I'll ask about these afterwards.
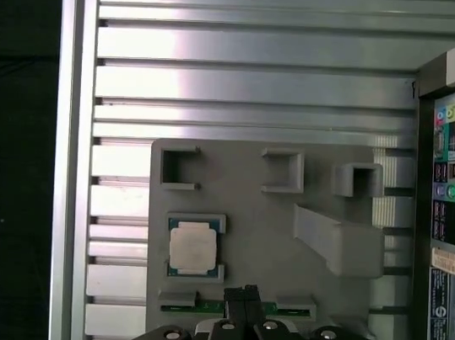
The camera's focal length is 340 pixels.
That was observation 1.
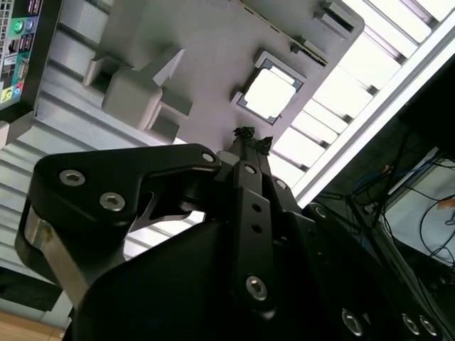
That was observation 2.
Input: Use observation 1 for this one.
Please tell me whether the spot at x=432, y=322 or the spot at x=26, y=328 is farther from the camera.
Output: The spot at x=26, y=328 is the farther one.
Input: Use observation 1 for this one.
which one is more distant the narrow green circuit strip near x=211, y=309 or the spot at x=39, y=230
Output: The spot at x=39, y=230, it's more distant.
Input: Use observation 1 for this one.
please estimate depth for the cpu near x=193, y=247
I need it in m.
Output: 0.311 metres from the camera.
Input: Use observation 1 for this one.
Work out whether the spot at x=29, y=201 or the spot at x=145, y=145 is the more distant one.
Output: My answer is the spot at x=29, y=201.
